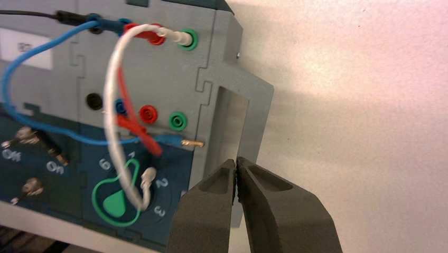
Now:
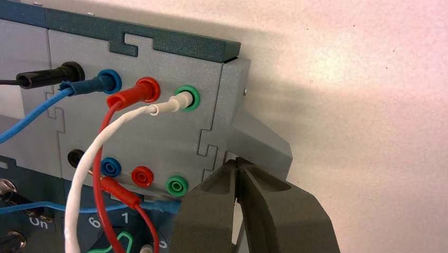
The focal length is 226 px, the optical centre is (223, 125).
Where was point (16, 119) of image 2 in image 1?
[45, 69]
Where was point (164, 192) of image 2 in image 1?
[166, 128]
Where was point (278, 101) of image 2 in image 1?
[267, 67]
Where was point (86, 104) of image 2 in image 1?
[104, 51]
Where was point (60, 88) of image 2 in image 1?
[88, 20]
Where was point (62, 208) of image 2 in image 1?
[80, 139]
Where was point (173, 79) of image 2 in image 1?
[176, 24]
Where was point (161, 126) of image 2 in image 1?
[166, 66]
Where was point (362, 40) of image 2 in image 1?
[337, 10]
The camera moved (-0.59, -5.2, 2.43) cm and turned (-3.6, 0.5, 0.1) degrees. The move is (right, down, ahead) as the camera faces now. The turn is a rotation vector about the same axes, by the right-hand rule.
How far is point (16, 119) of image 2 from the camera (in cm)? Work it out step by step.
Match in image 1: (45, 69)
Lens distortion: small
Without the rotation = (45, 69) rotated by (3.6, -0.5, -0.1) degrees = (38, 54)
Parallax in y = 54 − 119 = -65 px
Pixels from centre = 54 − 125 = -71 px
Depth = (focal length × move down − pixels from centre × move ahead) ÷ parallax = (226 × (-5.2) − (-71) × 2.43) ÷ (-65) = (-1175.2 − (-172.53)) ÷ (-65) = -1002.67 ÷ (-65) = 15.4 cm
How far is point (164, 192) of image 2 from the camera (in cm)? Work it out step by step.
Match in image 1: (166, 128)
Lens distortion: small
Without the rotation = (166, 128) rotated by (3.6, -0.5, -0.1) degrees = (164, 114)
Parallax in y = 114 − 192 = -78 px
Pixels from centre = 114 − 125 = -11 px
Depth = (focal length × move down − pixels from centre × move ahead) ÷ parallax = (226 × (-5.2) − (-11) × 2.43) ÷ (-78) = (-1175.2 − (-26.73)) ÷ (-78) = -1148.47 ÷ (-78) = 14.7 cm
